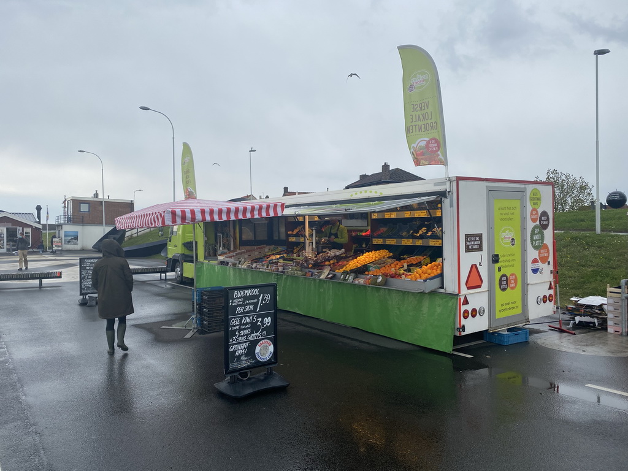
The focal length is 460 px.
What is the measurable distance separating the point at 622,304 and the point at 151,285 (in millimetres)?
14716

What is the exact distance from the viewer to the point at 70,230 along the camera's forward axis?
158ft

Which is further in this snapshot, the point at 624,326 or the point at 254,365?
the point at 624,326

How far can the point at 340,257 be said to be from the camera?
415 inches

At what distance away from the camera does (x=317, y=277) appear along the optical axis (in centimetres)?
966

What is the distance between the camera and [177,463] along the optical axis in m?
4.02

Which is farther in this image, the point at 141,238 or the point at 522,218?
the point at 141,238

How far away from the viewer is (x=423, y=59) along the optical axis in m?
9.07

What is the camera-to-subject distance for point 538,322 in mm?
9773

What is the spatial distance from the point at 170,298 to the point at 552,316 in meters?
10.3

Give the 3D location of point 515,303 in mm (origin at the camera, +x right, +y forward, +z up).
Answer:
(3498, 7914, -1187)

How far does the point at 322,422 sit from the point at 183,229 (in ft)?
43.0

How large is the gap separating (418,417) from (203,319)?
501 centimetres

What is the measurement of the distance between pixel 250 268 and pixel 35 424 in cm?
724

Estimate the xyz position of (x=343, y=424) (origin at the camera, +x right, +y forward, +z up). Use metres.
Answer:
(0.31, 4.79, -1.98)

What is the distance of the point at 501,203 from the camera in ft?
25.3

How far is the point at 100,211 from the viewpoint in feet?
197

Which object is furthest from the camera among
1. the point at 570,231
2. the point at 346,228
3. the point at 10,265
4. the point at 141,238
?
the point at 141,238

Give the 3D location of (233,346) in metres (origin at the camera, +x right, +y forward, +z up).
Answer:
(-1.02, 5.79, -1.41)

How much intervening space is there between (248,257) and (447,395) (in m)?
7.90

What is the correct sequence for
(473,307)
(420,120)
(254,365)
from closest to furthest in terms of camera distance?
(254,365)
(473,307)
(420,120)

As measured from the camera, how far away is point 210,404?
17.8 ft

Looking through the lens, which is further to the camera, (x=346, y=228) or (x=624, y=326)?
(x=346, y=228)
